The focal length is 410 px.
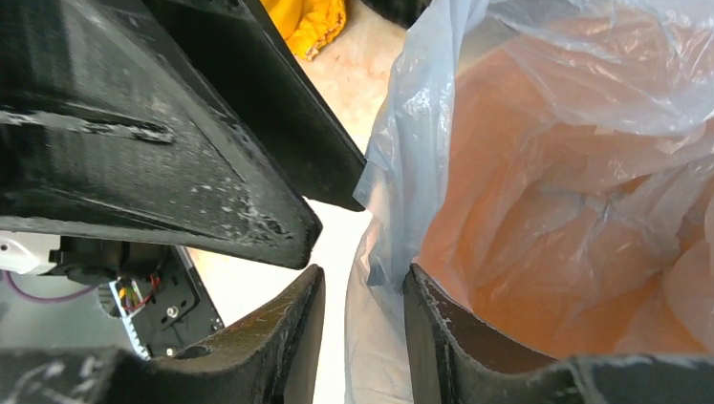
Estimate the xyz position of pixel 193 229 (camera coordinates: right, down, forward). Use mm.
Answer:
(-35, 6, 90)

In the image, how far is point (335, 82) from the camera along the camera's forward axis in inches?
21.11

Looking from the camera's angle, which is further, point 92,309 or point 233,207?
point 92,309

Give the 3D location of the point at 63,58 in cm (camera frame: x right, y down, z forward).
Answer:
(-5.7, -2.8, 8.3)

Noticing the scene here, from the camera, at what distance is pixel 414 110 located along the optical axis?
112mm

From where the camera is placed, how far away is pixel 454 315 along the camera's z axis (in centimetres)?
9.4

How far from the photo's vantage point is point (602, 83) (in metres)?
0.174

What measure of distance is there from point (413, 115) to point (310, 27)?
19.18 inches

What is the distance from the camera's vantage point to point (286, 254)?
86 mm

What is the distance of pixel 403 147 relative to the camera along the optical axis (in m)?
0.115

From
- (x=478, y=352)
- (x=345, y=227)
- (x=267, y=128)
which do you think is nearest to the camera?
(x=478, y=352)

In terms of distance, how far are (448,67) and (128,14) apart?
0.074 meters

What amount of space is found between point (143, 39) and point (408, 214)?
0.250 ft

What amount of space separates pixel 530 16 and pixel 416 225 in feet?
0.326

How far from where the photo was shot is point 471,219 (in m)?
0.266

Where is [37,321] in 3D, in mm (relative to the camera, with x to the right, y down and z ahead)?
(-472, 177, 621)

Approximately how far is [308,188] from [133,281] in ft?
1.731

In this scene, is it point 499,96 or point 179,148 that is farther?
point 499,96

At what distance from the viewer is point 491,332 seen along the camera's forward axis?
0.084 meters

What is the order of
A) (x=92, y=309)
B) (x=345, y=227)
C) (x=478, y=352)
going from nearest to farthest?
(x=478, y=352), (x=345, y=227), (x=92, y=309)

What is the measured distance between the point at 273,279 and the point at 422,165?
419 millimetres

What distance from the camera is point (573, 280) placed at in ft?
0.936

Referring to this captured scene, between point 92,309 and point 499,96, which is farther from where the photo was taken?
point 92,309
